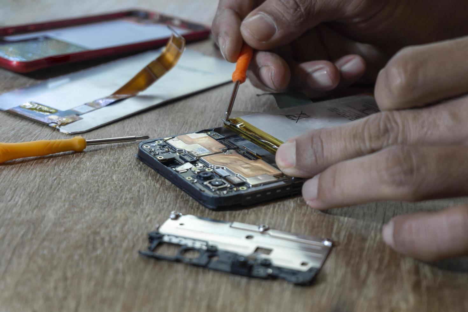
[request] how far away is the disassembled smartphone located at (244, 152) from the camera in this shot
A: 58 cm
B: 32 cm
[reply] B
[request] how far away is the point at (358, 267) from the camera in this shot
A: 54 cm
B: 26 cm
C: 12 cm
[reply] B
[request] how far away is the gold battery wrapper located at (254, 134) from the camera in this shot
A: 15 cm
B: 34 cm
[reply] B
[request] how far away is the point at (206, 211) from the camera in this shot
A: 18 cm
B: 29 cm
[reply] B
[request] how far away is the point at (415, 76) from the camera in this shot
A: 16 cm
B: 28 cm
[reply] B
